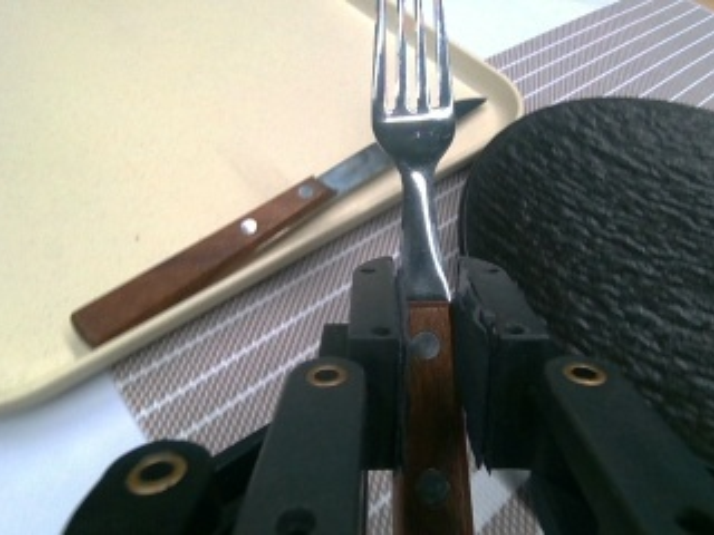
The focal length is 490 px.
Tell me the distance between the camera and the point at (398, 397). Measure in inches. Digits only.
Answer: 3.0
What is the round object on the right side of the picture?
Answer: A black, textured plate.
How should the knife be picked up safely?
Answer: By its handle, avoiding the blade.
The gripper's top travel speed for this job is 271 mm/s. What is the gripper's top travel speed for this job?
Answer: 271 mm/s
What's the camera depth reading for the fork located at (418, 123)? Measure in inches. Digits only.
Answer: 4.9
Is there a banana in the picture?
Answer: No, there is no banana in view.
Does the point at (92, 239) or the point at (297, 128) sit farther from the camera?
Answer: point at (297, 128)
